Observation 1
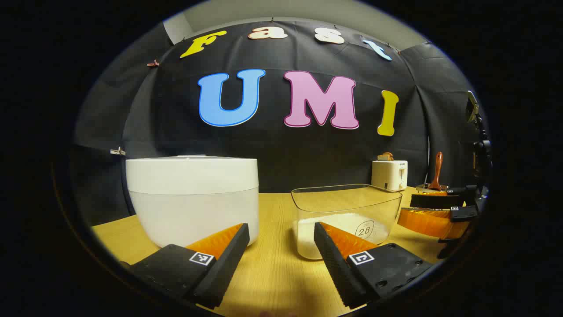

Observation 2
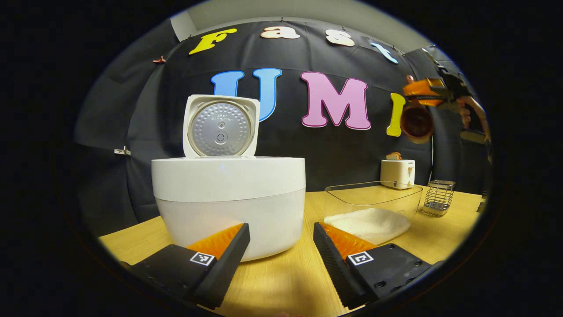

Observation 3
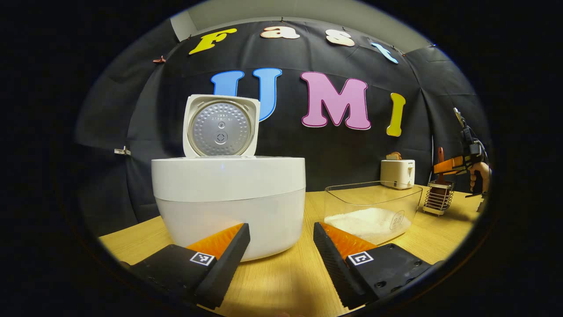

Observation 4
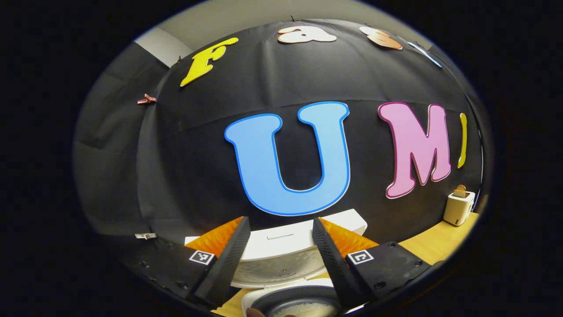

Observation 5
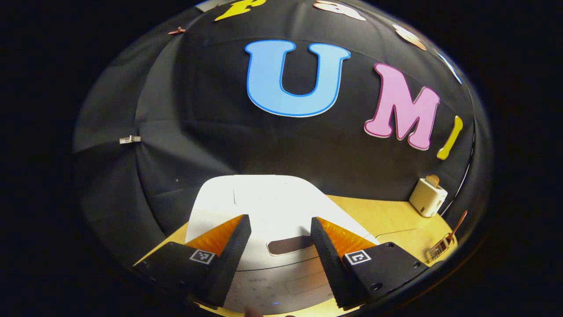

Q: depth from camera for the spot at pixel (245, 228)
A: 122 mm
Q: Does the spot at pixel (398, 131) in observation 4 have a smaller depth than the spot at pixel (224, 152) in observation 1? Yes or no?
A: yes
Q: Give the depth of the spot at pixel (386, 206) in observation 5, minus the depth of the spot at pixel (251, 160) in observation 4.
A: 169 mm
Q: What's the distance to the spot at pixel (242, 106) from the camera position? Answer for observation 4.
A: 354 mm
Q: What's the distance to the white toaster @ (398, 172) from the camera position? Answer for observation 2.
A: 501 mm
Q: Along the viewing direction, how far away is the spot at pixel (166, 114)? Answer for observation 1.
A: 500 mm
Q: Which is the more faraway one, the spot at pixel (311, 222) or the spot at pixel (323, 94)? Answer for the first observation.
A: the spot at pixel (323, 94)
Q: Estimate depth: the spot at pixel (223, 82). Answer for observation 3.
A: 500 mm
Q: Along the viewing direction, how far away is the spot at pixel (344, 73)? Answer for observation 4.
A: 300 mm
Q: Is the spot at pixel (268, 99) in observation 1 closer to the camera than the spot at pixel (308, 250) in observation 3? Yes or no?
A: no
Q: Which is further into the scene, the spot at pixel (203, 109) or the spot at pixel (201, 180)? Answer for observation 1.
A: the spot at pixel (203, 109)
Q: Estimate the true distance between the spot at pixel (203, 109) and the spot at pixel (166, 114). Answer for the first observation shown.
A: 241 mm
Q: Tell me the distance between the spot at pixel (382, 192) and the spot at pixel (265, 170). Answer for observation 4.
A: 331 mm
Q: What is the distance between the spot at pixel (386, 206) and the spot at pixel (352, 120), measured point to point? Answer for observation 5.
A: 516 mm
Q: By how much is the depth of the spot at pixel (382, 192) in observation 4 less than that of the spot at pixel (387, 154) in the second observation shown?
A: 311 mm
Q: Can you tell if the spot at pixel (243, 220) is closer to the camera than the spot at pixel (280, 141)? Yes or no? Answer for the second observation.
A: yes
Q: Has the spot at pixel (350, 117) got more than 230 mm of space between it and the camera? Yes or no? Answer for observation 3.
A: yes
